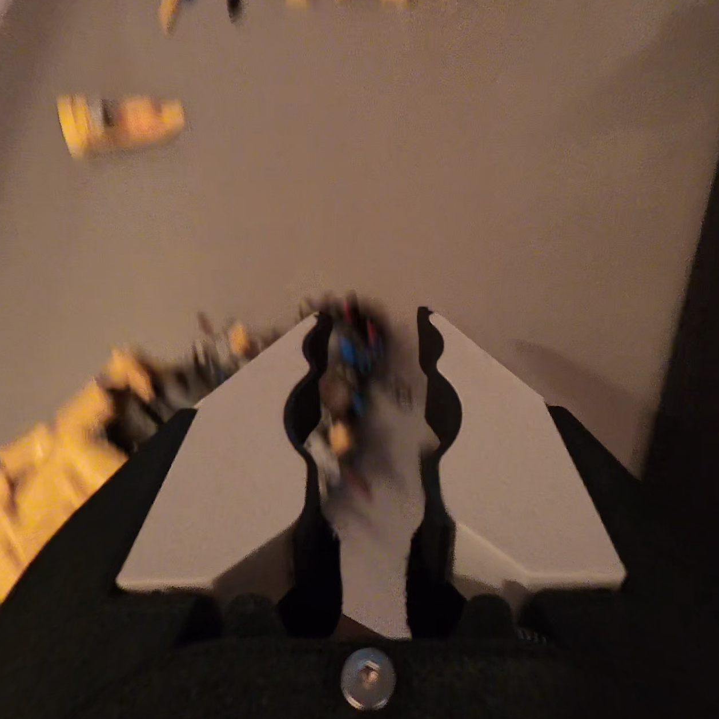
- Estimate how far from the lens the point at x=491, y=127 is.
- 233 millimetres
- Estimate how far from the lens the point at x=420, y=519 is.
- 210 millimetres
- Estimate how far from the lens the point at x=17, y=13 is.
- 291 millimetres
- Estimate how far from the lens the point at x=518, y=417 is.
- 90 millimetres
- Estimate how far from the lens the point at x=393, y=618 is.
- 206 millimetres
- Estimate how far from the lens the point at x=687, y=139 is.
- 217 millimetres
